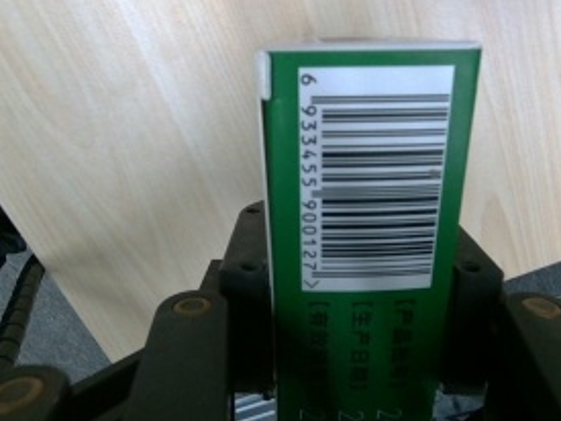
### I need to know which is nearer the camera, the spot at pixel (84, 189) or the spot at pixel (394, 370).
the spot at pixel (394, 370)

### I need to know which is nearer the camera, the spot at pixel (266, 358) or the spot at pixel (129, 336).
the spot at pixel (266, 358)

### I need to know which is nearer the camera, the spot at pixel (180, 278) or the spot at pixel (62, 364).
the spot at pixel (180, 278)

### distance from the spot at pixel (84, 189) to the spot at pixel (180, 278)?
2.9 inches

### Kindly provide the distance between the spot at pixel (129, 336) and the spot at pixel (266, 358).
8.9 inches

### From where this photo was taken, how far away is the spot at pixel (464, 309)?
3.0 inches

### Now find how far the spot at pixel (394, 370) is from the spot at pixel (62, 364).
48.2 inches

